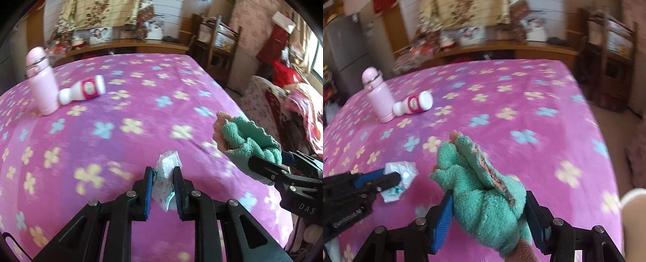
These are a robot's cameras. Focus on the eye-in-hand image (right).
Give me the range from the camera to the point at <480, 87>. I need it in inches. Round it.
Approx. 16 inches
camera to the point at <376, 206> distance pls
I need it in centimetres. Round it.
Approx. 17 centimetres
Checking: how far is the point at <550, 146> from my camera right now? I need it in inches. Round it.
Approx. 9 inches
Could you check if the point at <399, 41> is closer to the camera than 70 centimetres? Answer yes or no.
No
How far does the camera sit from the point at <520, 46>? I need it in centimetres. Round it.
Approx. 109 centimetres
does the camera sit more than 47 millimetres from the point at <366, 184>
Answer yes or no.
Yes
